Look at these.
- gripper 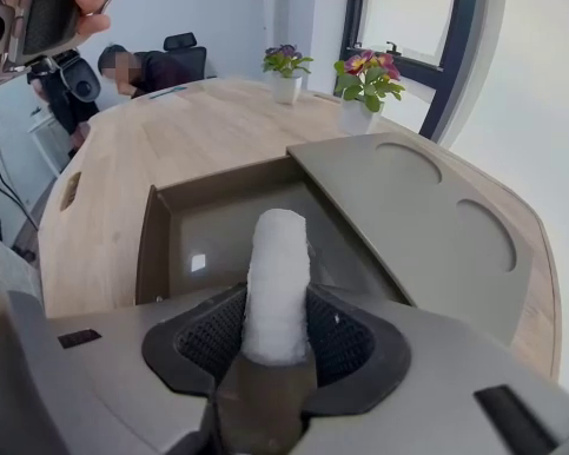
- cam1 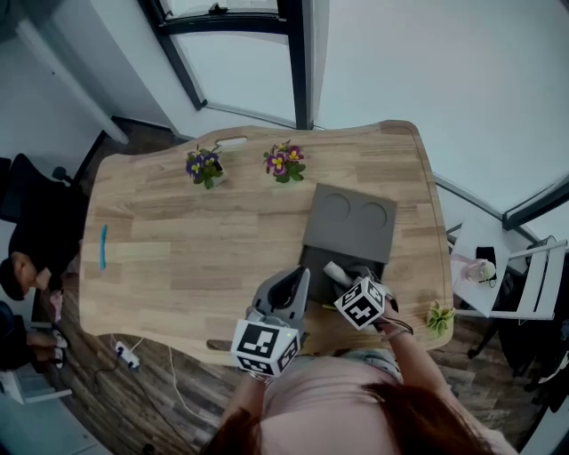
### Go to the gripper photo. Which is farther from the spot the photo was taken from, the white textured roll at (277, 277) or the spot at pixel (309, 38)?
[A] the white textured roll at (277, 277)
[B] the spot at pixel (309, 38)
B

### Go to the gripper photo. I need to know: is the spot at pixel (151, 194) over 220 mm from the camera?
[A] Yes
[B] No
B

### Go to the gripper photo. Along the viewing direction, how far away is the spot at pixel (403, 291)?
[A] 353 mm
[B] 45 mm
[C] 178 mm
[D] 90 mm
D

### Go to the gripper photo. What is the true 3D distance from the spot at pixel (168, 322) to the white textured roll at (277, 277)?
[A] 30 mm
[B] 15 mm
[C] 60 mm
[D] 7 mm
C

